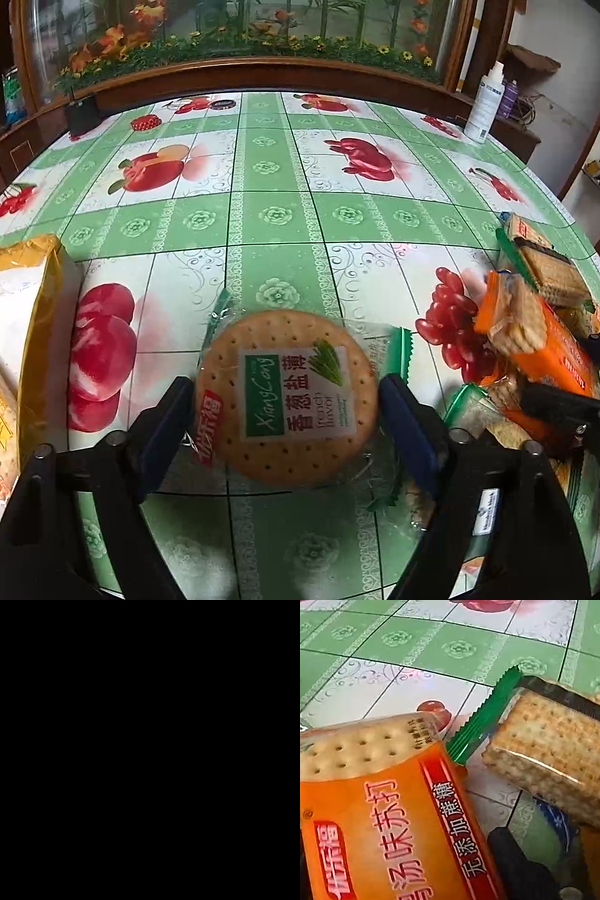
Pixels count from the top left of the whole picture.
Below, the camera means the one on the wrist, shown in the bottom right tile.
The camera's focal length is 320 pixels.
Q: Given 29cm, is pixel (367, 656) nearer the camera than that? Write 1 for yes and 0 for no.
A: 1
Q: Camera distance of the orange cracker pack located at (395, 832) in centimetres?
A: 9.2cm.
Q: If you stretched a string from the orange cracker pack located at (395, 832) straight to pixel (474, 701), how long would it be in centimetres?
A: 10.5cm.
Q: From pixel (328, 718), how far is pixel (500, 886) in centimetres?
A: 14.0cm.
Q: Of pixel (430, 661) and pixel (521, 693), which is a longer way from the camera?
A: Pixel (430, 661).
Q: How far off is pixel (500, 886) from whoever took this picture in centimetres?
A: 8.7cm.
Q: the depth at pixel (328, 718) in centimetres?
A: 18.1cm.
